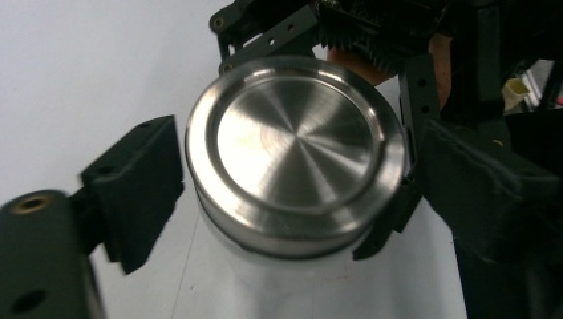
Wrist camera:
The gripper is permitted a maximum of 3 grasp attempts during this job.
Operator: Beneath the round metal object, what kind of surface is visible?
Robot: A plain white surface
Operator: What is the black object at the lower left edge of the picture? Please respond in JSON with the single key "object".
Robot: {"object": "gripper finger"}
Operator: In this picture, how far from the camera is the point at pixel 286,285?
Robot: That's 20.3 centimeters.
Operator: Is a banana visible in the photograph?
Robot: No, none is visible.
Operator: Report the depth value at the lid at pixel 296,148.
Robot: Approximately 8.9 centimeters.
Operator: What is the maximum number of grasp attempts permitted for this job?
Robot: 3 attempts
